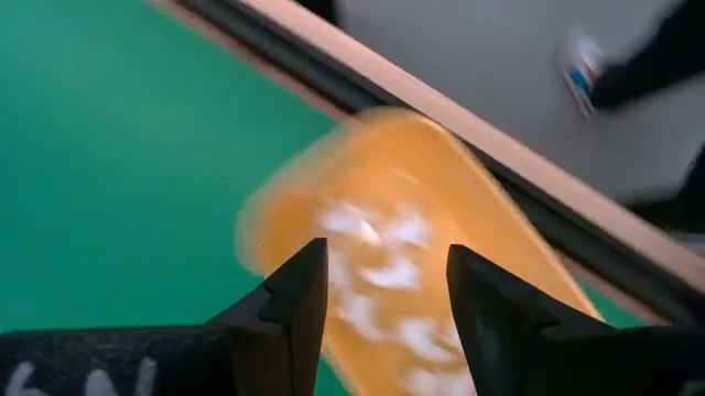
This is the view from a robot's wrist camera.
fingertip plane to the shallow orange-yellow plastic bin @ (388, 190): 9.1 cm
